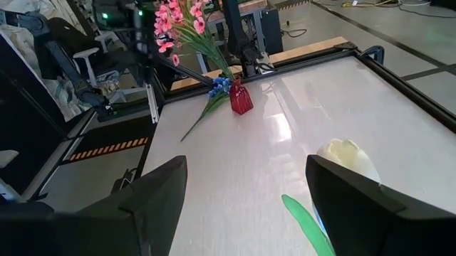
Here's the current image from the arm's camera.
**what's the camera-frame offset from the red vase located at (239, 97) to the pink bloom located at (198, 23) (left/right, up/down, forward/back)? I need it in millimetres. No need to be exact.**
102 millimeters left, 146 millimeters up and 166 millimeters back

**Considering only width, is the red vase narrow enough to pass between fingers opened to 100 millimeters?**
yes

